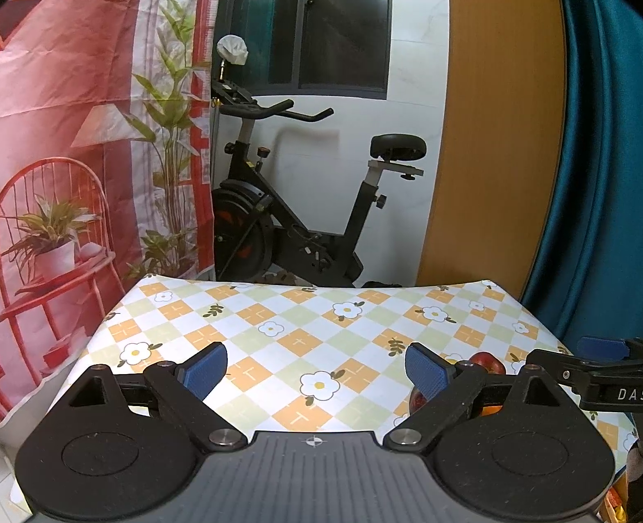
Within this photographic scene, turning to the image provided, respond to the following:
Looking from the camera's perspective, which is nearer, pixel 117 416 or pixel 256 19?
pixel 117 416

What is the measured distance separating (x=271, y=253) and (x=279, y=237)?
0.276ft

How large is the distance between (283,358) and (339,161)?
1.096m

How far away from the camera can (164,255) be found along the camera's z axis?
1018 millimetres

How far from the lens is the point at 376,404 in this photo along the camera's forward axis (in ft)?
1.209

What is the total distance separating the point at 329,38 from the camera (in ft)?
4.056

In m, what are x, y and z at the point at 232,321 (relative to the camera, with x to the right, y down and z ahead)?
(-0.154, 0.103, 0.511)

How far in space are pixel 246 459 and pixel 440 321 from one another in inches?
22.12

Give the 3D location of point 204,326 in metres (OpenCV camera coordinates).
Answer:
(-0.200, 0.110, 0.489)

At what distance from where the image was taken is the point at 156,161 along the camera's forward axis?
888 mm

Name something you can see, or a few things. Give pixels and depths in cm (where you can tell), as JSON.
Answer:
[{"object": "red apple", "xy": [489, 362]}, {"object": "blue curtain", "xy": [600, 161]}, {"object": "exercise bike", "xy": [301, 229], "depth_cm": 116.7}, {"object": "red printed backdrop", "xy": [75, 161], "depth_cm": 60.0}]

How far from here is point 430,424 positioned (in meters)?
0.063

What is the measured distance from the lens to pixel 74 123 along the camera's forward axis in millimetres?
557

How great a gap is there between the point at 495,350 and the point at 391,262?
976 mm

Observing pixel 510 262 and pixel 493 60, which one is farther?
pixel 510 262

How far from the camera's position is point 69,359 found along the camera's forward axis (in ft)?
2.171

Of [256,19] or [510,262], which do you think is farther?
[256,19]

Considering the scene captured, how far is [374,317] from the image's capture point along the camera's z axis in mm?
557
